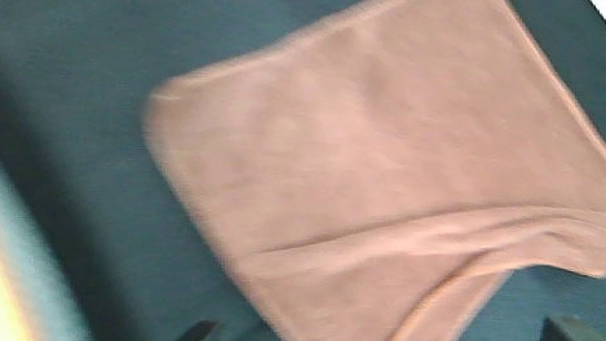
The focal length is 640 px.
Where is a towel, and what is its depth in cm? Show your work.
Location: (386, 173)
Opposite edges: (231, 277), (574, 100)
Apparent size = sqrt((574 - 231)^2 + (277 - 100)^2) = 386 px
Physical size: about 32.4 cm
Depth = focal length * physical size / apparent size = 640 * 32.4 / 386 = 53.7 cm
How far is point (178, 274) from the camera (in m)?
0.465
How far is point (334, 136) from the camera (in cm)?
51.1
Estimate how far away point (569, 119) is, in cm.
55.3
